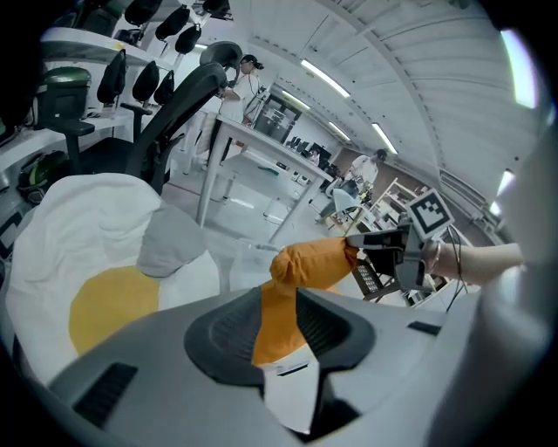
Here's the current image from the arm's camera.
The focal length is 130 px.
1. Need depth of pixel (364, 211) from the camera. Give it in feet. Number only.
5.2
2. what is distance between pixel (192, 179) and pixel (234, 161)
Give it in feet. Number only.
3.2
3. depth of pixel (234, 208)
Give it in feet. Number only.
4.5
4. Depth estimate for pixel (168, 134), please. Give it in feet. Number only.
1.7
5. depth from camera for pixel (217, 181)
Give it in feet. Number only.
5.3
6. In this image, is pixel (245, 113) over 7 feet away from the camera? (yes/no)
No.
